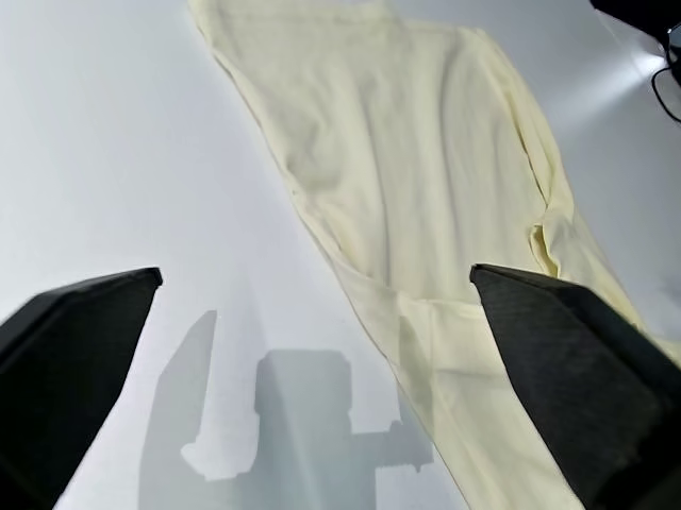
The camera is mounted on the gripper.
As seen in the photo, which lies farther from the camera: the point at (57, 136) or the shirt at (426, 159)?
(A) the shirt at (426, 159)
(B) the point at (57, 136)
(A) the shirt at (426, 159)
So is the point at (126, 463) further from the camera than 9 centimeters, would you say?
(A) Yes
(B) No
(A) Yes
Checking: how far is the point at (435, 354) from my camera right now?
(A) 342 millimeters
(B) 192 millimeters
(B) 192 millimeters
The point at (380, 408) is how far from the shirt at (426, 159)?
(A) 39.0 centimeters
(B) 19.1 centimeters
(B) 19.1 centimeters
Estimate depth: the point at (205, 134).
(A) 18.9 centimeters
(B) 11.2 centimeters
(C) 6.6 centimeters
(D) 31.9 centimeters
(A) 18.9 centimeters
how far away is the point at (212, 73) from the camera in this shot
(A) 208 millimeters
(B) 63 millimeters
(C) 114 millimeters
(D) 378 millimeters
(A) 208 millimeters
